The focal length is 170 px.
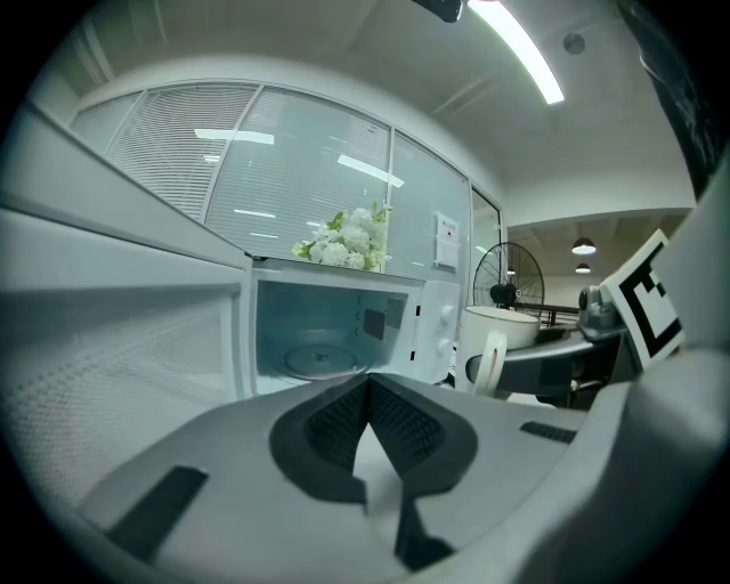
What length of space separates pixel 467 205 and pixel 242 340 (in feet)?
6.958

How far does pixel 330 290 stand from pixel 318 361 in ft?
0.759

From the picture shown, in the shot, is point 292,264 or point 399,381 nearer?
point 399,381

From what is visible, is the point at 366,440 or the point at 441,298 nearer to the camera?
the point at 366,440

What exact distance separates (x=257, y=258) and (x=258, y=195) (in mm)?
855

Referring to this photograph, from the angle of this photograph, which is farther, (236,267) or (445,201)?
(445,201)

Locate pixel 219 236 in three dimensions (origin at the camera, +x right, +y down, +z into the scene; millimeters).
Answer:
(-111, -42, 105)

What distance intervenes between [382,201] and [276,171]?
70.3 cm

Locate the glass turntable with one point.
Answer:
(324, 361)

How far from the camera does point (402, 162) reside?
1181mm

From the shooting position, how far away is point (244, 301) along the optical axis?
182 mm

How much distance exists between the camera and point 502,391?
0.094 meters

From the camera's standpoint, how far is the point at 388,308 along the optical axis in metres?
0.410

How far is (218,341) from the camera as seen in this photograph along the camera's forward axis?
135 mm

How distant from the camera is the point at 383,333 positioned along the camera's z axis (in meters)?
0.416

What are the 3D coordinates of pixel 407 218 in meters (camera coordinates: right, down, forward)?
(0.315, -0.549, 1.220)

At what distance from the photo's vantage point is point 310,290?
51.0cm

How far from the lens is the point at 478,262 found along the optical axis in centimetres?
173.0
